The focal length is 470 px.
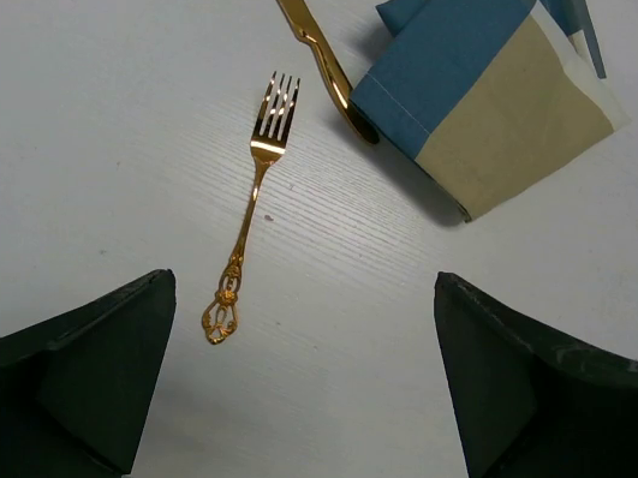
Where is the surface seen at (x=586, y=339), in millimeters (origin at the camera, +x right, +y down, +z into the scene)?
(232, 87, 407)

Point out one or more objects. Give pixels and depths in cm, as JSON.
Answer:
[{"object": "fork", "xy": [252, 195], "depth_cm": 35.5}, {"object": "cloth", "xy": [484, 91], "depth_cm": 34.6}]

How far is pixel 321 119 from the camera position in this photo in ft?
1.217

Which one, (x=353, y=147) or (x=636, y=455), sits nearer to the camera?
(x=636, y=455)

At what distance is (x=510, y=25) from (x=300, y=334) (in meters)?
0.279

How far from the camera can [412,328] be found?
1.237 feet

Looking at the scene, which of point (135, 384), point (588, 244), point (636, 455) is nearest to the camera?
point (636, 455)

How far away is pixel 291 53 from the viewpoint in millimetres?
369

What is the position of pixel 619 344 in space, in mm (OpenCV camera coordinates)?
(265, 93, 413)

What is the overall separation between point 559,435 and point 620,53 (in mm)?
479

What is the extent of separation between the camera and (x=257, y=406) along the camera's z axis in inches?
13.79

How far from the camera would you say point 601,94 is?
1.271 ft

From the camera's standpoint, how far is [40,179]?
0.329 m

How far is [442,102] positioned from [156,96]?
0.210 m

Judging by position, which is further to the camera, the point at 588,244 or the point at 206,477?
the point at 588,244

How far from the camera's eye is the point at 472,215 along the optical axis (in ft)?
1.163

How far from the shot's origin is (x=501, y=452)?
94mm

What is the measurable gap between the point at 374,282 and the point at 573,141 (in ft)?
0.672
